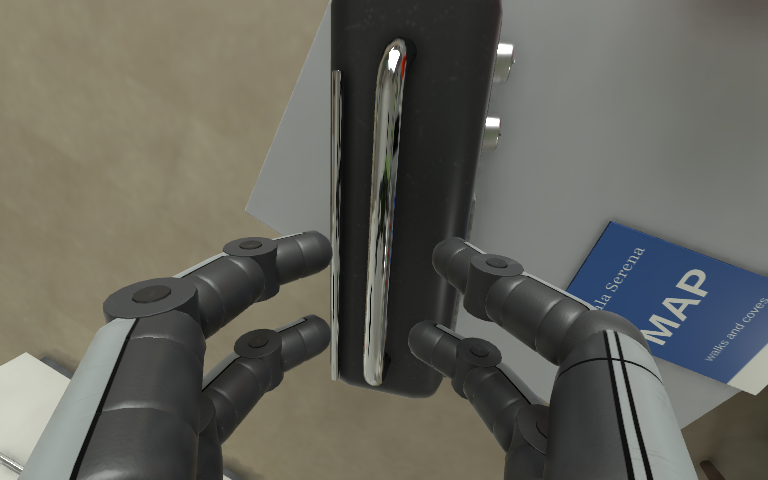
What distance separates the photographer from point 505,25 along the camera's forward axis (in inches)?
10.77

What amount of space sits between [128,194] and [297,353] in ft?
3.662

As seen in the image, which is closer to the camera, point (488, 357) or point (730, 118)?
point (488, 357)

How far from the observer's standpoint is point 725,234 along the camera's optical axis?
0.292 metres

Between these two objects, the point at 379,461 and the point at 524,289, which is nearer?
the point at 524,289

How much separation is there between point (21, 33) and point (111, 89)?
27.1 cm

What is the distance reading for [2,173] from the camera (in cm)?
104.2

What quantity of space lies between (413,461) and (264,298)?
123.3 cm

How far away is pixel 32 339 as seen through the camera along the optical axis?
1306mm

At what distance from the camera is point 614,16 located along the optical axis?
257 millimetres

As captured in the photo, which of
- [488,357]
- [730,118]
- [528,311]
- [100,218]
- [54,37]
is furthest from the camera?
[100,218]

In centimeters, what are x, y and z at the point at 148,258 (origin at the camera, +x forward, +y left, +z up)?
(103.8, 72.9, -5.7)

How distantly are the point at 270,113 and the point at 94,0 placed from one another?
0.492 meters

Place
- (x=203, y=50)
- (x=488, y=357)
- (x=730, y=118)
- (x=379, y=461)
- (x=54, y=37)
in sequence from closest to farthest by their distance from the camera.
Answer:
(x=488, y=357) < (x=730, y=118) < (x=203, y=50) < (x=54, y=37) < (x=379, y=461)

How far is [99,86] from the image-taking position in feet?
2.853

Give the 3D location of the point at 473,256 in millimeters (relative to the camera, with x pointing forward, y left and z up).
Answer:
(108, -29, -5)

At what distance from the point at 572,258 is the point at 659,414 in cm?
30.9

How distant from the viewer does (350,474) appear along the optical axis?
1191mm

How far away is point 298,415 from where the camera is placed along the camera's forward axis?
3.747 feet

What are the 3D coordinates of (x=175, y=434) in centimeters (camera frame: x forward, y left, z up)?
(4.7, 2.9, -2.7)

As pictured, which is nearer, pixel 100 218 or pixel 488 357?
pixel 488 357

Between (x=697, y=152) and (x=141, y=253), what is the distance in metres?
1.268

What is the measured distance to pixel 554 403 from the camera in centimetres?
6.1
